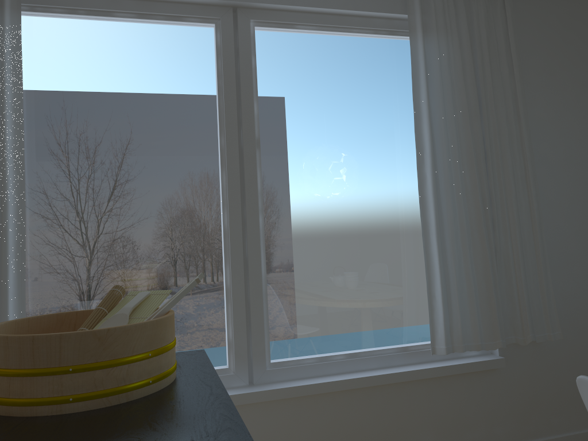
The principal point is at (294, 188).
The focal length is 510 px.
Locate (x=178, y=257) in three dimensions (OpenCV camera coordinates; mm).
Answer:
(-559, 336, 2468)

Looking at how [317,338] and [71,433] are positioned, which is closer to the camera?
[71,433]

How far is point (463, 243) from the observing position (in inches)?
106

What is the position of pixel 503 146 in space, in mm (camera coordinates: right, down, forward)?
(1180, -238, 2857)

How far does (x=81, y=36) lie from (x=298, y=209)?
1368 millimetres

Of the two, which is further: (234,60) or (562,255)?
(562,255)

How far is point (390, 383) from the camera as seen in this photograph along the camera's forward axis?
8.33 ft

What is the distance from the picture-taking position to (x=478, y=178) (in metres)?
2.77

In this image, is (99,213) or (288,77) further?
(288,77)

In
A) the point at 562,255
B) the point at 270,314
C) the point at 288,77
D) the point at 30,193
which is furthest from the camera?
the point at 562,255

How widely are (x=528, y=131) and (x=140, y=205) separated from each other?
2.18 meters

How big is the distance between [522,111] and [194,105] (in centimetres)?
185

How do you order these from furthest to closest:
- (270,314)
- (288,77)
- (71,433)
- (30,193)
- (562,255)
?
1. (562,255)
2. (288,77)
3. (270,314)
4. (30,193)
5. (71,433)

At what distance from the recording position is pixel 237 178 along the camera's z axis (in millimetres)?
2558

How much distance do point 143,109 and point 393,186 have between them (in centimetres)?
139

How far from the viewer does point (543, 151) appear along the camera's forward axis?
3016mm

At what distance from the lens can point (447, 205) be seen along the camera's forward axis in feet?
8.85

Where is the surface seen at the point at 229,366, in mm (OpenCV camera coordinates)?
(-310, 863, 2460)

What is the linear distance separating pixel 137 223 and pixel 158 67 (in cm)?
78

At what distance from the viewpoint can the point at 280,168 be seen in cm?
266

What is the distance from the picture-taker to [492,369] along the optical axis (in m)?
2.76

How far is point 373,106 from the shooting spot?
2.85 metres

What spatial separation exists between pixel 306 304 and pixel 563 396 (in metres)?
1.58
